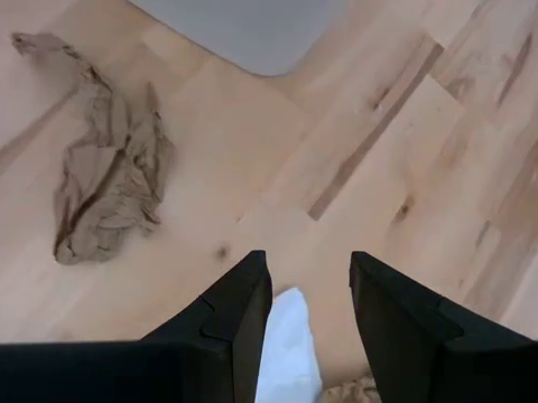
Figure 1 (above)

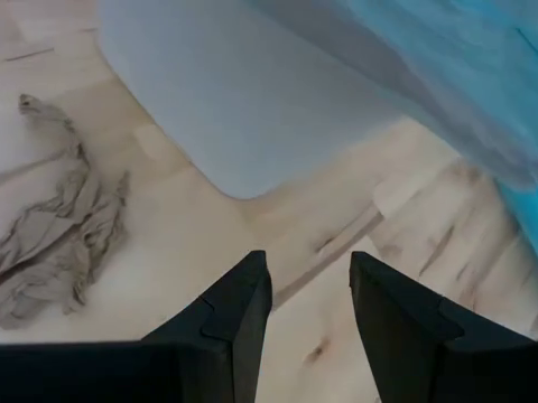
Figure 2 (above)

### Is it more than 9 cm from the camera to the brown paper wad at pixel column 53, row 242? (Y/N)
Y.

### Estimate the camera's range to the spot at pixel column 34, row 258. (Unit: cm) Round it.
21 cm.

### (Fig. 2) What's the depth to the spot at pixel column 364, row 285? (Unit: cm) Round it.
9 cm.

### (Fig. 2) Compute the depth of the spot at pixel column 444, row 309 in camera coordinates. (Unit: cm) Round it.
7 cm.

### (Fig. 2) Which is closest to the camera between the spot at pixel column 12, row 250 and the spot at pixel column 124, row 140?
The spot at pixel column 12, row 250.

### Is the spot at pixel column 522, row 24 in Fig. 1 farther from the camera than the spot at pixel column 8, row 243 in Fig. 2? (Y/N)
Y.

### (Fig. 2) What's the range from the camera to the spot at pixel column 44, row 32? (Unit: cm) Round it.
26 cm.

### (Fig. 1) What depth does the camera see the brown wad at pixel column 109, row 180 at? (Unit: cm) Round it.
22 cm.

